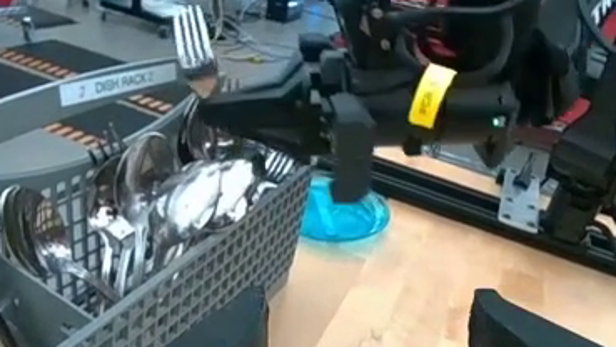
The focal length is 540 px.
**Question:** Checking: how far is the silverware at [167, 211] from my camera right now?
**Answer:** Maybe 33.9 cm.

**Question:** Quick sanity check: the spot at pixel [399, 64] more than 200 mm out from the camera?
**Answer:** Yes

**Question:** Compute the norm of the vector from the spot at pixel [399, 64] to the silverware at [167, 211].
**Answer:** The distance is about 16.9 cm.

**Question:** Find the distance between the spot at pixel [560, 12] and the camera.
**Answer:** Its depth is about 35.4 cm.

